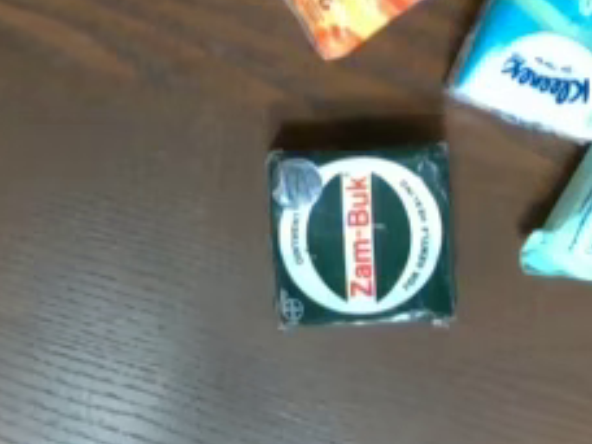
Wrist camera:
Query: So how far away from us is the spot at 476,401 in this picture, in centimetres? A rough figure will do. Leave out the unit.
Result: 34
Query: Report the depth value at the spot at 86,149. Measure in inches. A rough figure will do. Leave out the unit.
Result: 13
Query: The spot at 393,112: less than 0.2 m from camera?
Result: No.
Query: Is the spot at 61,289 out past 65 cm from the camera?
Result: No.
